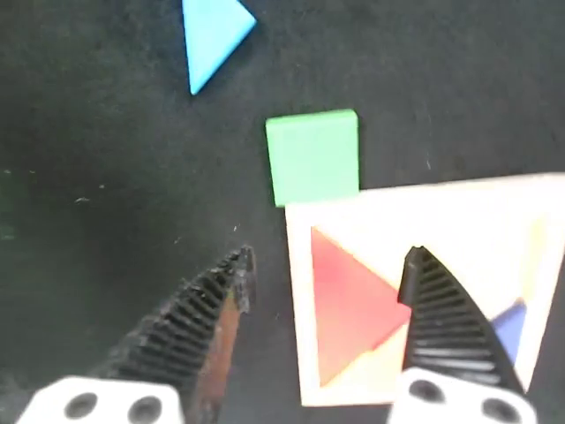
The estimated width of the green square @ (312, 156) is 38 millimeters.
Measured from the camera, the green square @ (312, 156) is 168 millimeters away.
